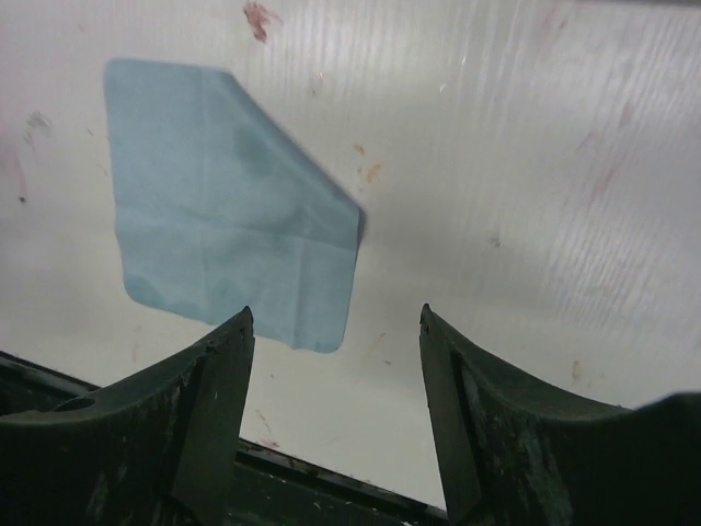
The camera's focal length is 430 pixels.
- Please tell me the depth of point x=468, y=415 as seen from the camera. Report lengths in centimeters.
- 8.5 cm
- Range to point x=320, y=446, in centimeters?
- 25.3 cm
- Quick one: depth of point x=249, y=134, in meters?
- 0.200 m
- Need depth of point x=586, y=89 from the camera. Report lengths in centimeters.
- 15.9 cm
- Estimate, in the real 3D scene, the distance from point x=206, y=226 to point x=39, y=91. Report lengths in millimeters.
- 115 mm
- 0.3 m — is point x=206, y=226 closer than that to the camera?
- Yes
